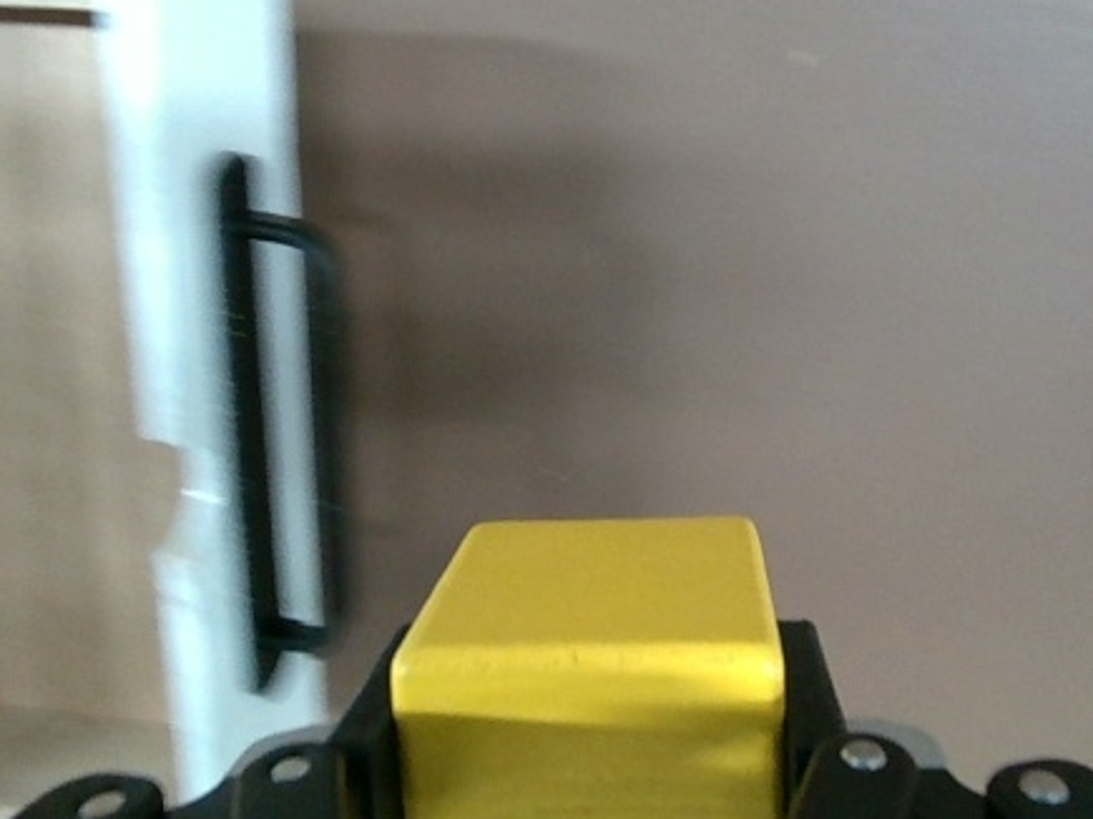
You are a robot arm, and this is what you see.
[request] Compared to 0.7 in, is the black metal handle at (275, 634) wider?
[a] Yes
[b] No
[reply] [a]
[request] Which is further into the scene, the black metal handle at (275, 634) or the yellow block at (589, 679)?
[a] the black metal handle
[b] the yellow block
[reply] [a]
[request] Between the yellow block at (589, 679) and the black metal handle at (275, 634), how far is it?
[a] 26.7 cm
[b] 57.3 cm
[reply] [a]
